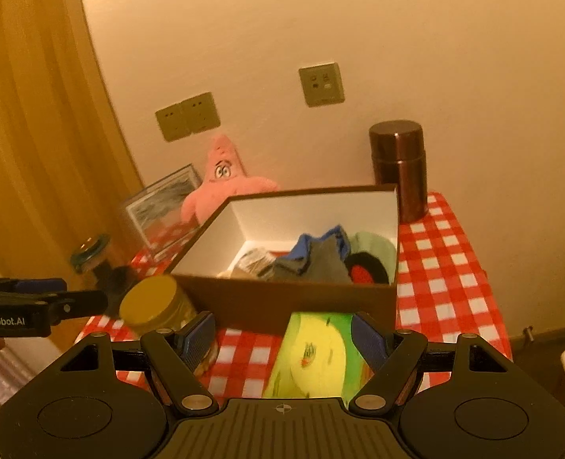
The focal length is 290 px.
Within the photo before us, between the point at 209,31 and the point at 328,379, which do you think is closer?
the point at 328,379

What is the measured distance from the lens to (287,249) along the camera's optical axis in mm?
606

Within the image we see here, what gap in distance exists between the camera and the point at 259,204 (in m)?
0.60

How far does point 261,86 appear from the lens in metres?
0.61

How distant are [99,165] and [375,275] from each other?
69.4cm

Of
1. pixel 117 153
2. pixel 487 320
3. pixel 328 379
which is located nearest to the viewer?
pixel 328 379

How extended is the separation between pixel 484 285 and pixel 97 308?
502mm

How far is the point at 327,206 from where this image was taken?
0.55 m

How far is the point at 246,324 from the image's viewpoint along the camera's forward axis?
0.43m

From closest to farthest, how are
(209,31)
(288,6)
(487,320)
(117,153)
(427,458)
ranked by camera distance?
(427,458) → (487,320) → (288,6) → (209,31) → (117,153)

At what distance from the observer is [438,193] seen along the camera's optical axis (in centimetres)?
65.0

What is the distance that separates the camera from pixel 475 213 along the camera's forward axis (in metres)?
0.66

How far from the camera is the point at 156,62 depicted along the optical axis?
0.61 meters

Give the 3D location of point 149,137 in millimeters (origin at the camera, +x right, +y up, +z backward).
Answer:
(-361, 255, -730)

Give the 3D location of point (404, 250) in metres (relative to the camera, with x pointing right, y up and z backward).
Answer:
(0.224, -0.037, -0.515)

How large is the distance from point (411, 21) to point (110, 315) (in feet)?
2.88

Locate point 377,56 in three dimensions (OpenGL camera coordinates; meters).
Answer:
(0.197, 0.366, -0.526)

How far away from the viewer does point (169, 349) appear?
7.9cm

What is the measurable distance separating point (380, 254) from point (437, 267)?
10.8 cm

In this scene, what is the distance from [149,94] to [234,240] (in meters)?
0.45

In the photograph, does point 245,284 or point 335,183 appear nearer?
point 245,284

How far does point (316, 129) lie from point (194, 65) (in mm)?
329

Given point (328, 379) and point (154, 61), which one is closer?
point (328, 379)
